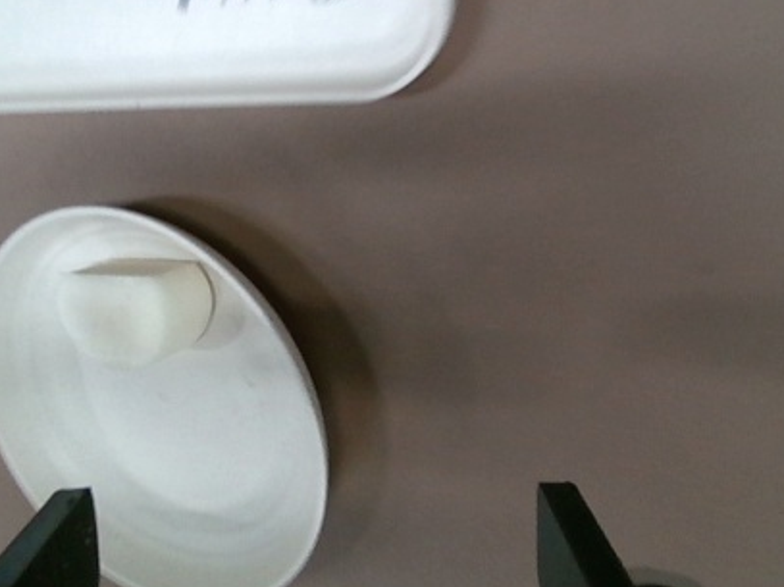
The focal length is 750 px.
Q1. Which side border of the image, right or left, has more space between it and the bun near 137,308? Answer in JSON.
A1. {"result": "right"}

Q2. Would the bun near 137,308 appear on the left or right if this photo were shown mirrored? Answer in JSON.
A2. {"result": "right"}

